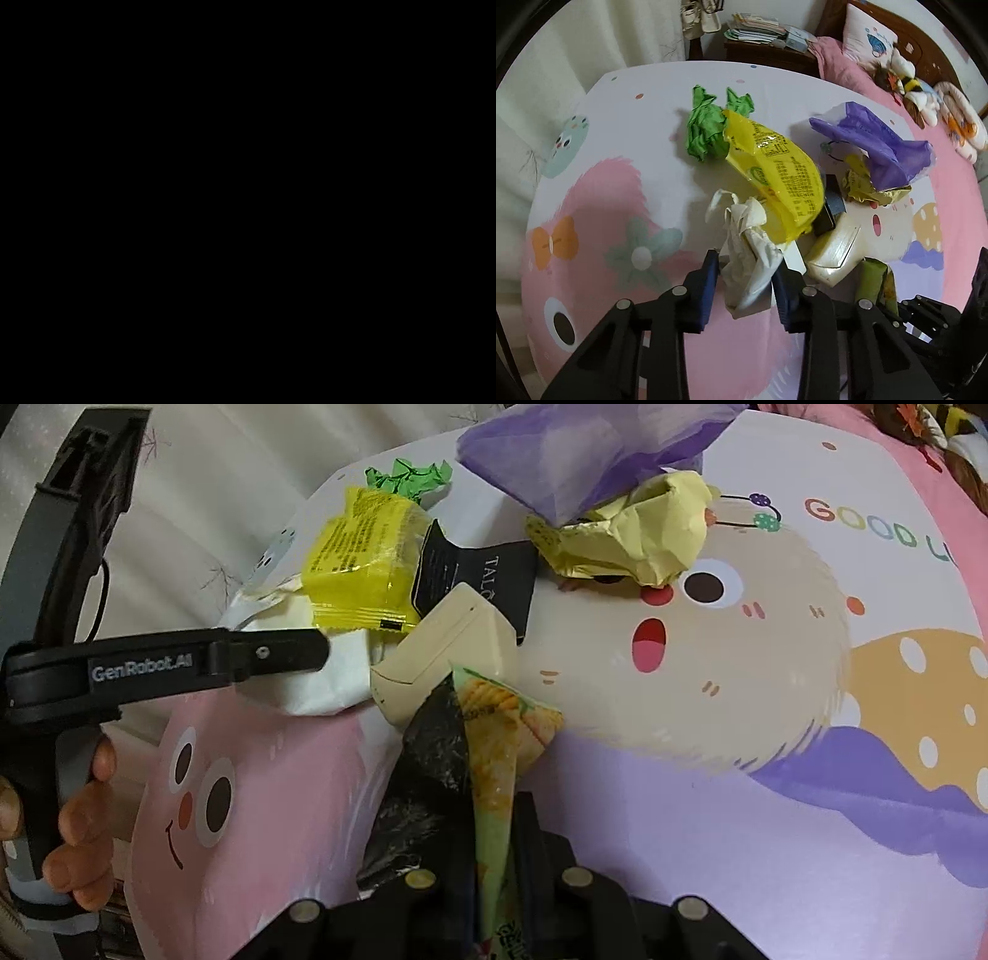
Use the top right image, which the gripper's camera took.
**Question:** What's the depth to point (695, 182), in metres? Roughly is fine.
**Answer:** Looks like 0.17 metres.

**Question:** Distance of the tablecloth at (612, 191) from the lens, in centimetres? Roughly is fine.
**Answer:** It's about 16 centimetres away.

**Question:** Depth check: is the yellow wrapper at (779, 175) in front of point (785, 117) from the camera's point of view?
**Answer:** yes

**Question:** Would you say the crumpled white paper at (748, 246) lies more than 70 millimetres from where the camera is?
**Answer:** yes

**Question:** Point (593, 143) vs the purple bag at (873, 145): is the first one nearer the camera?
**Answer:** no

